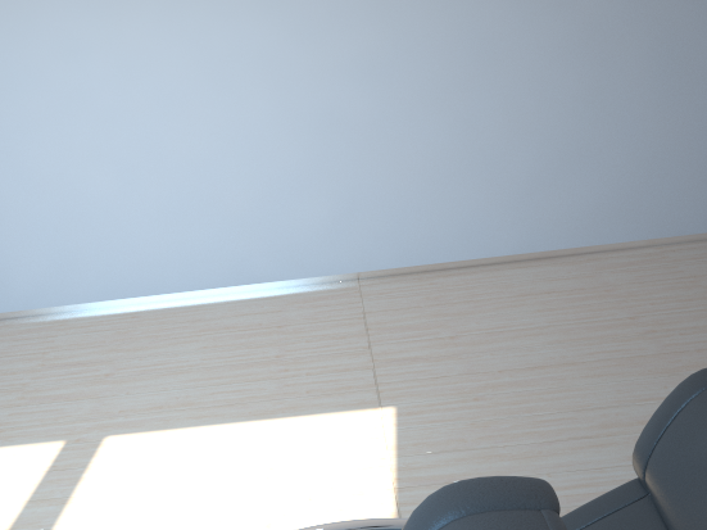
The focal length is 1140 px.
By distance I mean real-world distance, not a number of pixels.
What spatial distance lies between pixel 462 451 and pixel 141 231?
9.29 feet

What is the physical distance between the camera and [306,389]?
5005 mm

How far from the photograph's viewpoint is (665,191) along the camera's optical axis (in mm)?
6508

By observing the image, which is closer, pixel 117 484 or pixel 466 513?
pixel 466 513

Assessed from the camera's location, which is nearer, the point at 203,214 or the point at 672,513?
the point at 672,513

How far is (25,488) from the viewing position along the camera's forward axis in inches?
169

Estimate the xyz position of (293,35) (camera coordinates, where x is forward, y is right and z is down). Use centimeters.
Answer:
(618, -33, -125)

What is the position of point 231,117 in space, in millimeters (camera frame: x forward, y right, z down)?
(6278, -677, -818)

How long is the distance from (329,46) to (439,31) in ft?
1.96

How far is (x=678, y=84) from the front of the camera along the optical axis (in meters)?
6.35

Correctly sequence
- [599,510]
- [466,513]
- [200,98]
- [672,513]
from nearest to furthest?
[466,513] → [672,513] → [599,510] → [200,98]

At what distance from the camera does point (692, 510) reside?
2.13 meters

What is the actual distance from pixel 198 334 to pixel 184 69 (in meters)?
1.47

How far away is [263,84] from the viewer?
20.5ft

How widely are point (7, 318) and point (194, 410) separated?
7.00 feet

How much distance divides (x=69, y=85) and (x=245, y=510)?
3128 millimetres

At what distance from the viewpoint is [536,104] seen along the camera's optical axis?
20.8 ft

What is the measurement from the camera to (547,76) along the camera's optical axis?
6302 millimetres

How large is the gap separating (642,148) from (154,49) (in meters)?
2.73

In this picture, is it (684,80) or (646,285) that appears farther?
(684,80)

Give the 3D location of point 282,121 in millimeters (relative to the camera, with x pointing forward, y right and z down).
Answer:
(6297, -393, -796)

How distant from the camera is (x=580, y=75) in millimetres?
6310

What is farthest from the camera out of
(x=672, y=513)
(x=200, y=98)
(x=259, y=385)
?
(x=200, y=98)
